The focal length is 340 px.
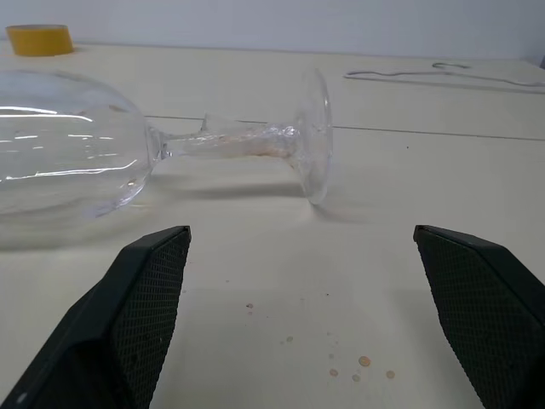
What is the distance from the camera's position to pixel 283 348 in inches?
4.56

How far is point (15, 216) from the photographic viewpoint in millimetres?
166

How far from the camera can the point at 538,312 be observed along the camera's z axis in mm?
59

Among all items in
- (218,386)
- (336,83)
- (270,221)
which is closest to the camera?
(218,386)

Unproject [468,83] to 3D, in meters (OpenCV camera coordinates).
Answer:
(0.261, -0.156, 0.434)

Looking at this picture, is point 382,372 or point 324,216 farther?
point 324,216

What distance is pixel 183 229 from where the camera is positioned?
0.10 meters

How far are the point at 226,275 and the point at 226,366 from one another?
39mm

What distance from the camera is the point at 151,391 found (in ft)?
0.23

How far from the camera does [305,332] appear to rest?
122mm

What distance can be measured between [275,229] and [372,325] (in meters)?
0.07

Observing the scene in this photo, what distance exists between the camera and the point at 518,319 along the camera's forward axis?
0.06 m

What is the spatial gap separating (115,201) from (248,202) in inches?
2.81

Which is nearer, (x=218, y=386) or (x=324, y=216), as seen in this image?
(x=218, y=386)

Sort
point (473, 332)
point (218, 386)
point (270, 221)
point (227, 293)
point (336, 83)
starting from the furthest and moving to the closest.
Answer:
point (336, 83)
point (270, 221)
point (227, 293)
point (218, 386)
point (473, 332)

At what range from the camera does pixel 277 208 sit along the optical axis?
0.604 ft

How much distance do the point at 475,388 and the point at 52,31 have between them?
2.111 feet

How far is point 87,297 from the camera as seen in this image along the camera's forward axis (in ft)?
0.20

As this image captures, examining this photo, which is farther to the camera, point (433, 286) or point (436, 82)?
point (436, 82)

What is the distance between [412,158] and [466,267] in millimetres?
180

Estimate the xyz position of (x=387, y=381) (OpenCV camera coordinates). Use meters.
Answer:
(0.038, 0.058, 0.108)

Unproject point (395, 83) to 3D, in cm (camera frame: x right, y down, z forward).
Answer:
(16.0, -15.2, 42.3)

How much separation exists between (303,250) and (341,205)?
44 mm
